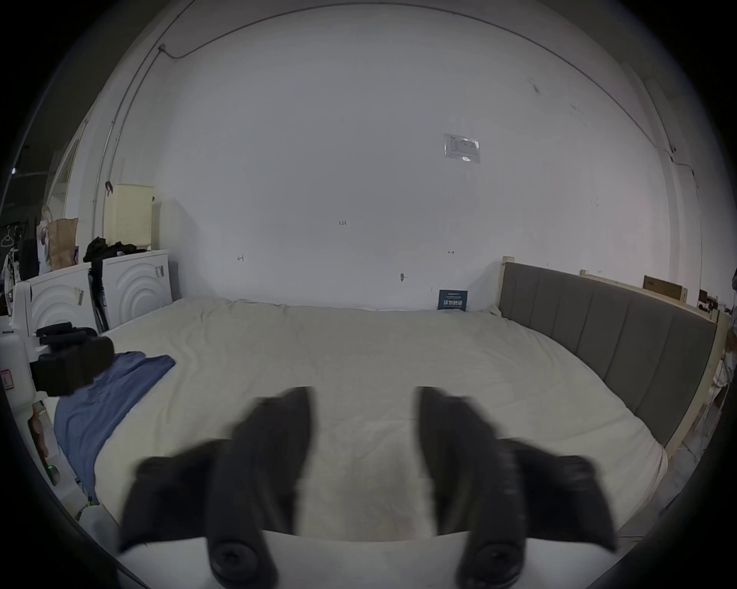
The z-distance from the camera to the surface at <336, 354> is 25.7 inches.
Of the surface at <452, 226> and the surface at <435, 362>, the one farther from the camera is the surface at <452, 226>.
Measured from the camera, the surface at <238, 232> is 45.1 inches away.
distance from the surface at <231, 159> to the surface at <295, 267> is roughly 33.9 inches
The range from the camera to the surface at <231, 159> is 40.9 inches.
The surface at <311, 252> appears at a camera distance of 45.9 inches.
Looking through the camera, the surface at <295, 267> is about 46.7 inches away.
